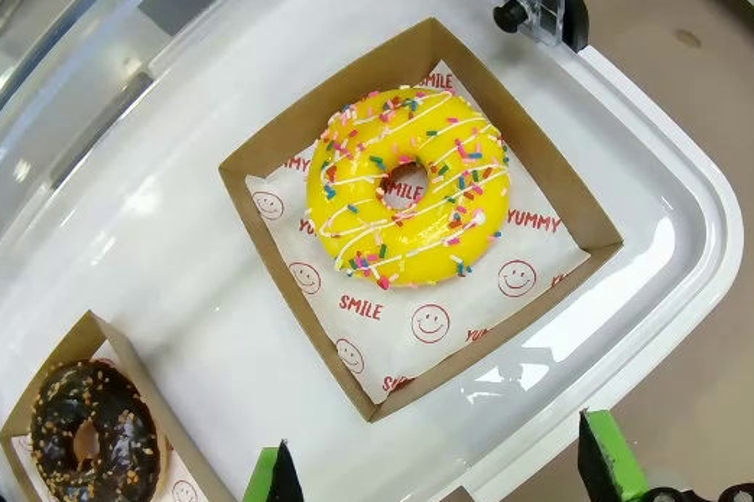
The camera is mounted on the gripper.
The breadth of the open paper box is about 0.138 m.
